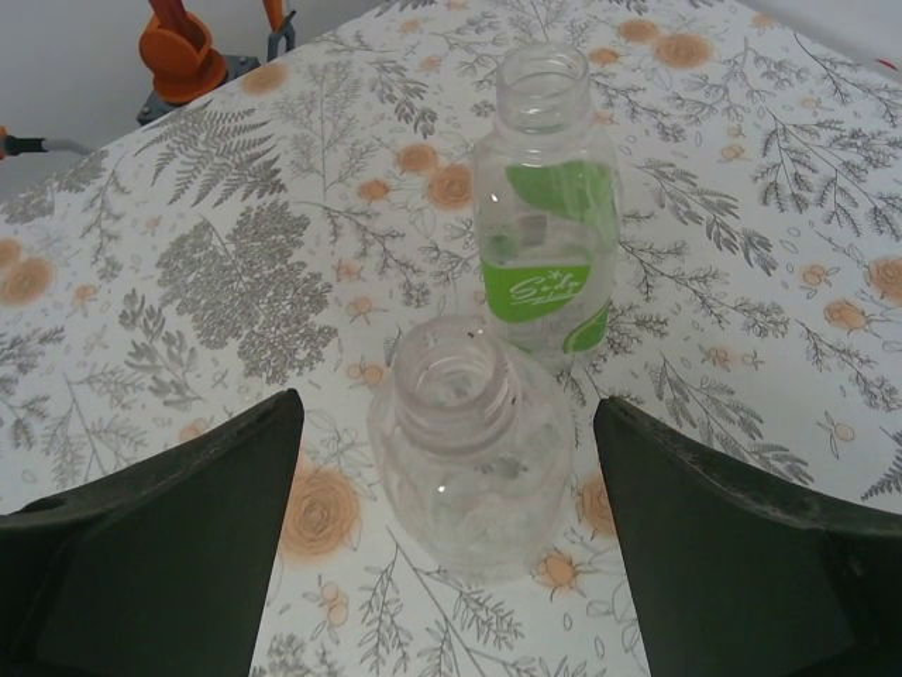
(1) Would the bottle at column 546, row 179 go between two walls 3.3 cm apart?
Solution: no
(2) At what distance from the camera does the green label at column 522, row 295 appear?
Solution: 22.7 cm
